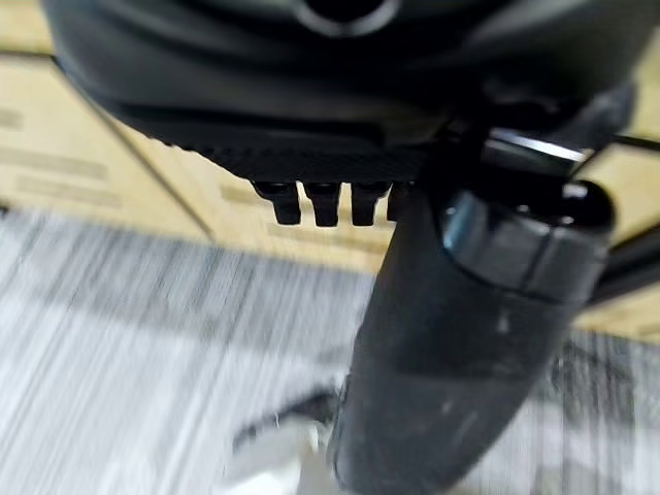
> From where this photo was taken, how far away is the spot at pixel [613, 380]?
(1) 37.8 centimetres (2) 64.9 centimetres
2
> From where this photo was taken, how far away is the spot at pixel [96, 323]?
(1) 66.2 centimetres (2) 34.5 centimetres (3) 18.0 centimetres (4) 126.9 centimetres
1
> What depth does the camera see the spot at pixel [626, 171] at?
(1) 28.0 centimetres (2) 45.1 centimetres (3) 10.8 centimetres (4) 17.4 centimetres
1
> Is the spot at pixel [304, 367] out past 140 centimetres from the camera?
(1) Yes (2) No
2
> What's the range from the camera to the spot at pixel [316, 319]?
(1) 66.3 centimetres (2) 40.7 centimetres
1
